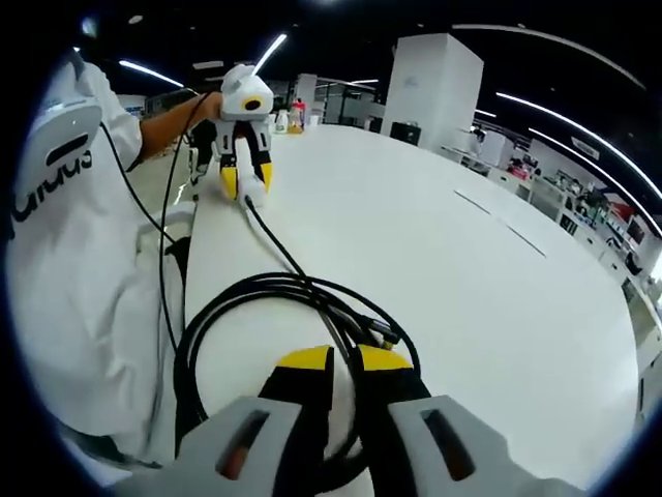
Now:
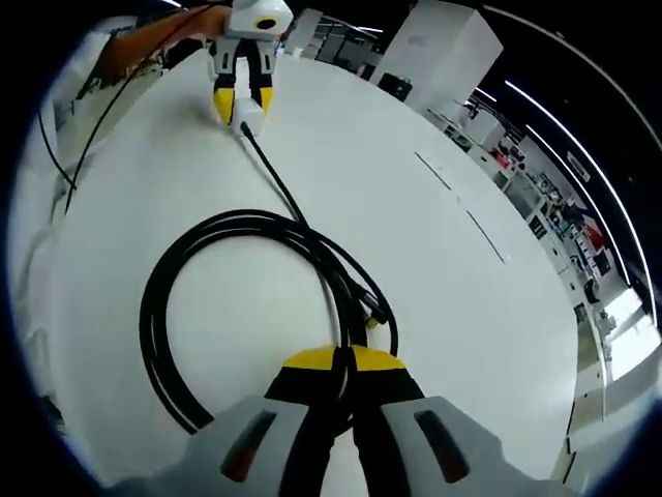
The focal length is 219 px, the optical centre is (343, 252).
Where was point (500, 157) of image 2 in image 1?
[516, 171]
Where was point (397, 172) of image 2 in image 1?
[450, 209]
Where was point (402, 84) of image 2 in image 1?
[411, 129]
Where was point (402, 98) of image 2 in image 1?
[415, 143]
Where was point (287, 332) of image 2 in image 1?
[435, 316]
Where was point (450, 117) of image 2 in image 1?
[463, 148]
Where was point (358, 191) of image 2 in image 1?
[433, 227]
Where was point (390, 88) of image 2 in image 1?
[401, 136]
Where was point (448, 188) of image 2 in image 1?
[488, 213]
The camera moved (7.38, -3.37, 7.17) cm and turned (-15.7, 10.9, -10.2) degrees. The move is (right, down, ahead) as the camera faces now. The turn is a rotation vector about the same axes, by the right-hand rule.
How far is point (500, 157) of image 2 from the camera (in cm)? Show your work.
Same point in image 1: (516, 171)
Lens distortion: too large to triangulate
Estimated depth: about 216.6 cm
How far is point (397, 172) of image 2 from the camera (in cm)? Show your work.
Same point in image 1: (450, 209)
Lens distortion: too large to triangulate
Estimated depth: about 32.6 cm
